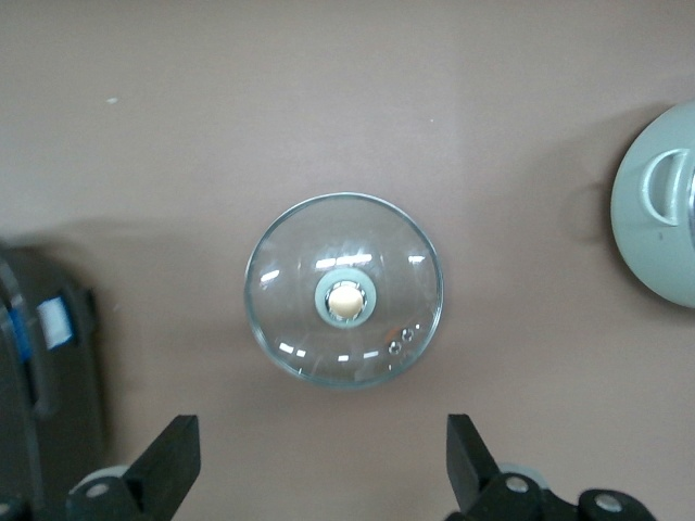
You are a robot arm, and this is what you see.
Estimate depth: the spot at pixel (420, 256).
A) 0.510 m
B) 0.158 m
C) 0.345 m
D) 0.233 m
A
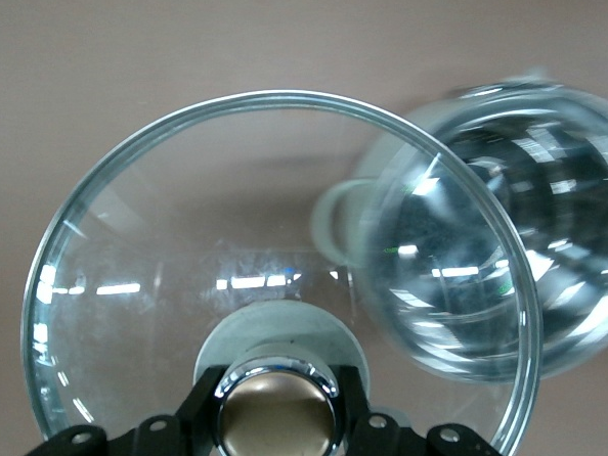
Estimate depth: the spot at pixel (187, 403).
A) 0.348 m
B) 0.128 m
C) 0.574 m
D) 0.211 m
B
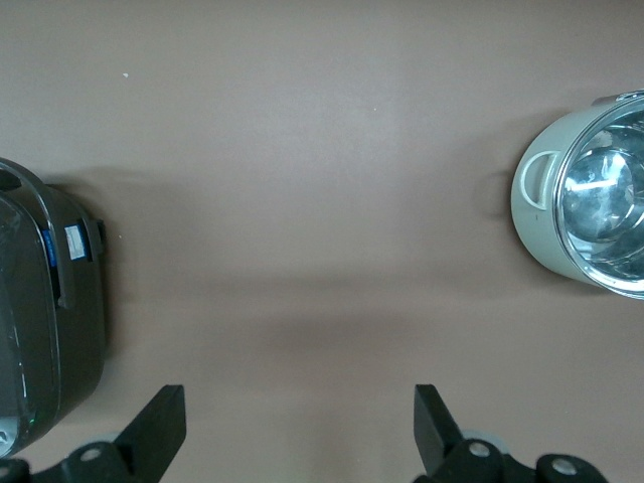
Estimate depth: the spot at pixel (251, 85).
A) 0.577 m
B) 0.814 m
A
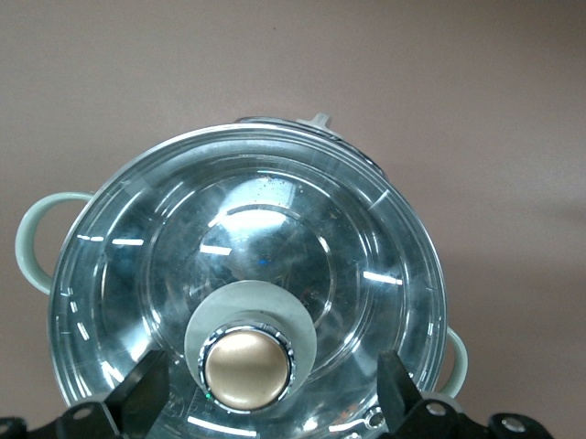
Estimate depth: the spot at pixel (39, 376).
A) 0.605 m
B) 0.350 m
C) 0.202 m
B
